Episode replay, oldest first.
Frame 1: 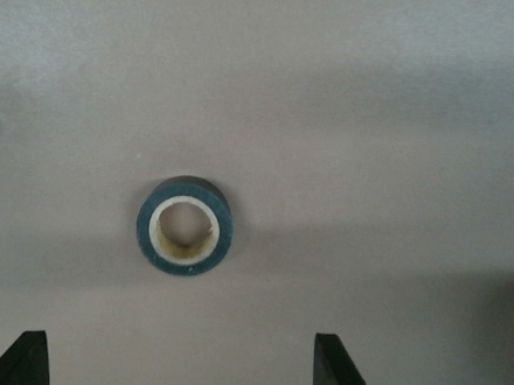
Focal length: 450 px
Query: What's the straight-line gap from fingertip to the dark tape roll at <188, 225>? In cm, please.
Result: 10.5
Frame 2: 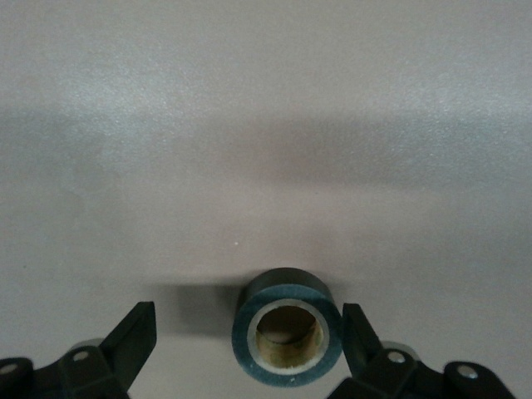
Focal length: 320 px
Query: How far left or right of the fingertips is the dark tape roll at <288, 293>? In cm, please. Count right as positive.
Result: 1.9
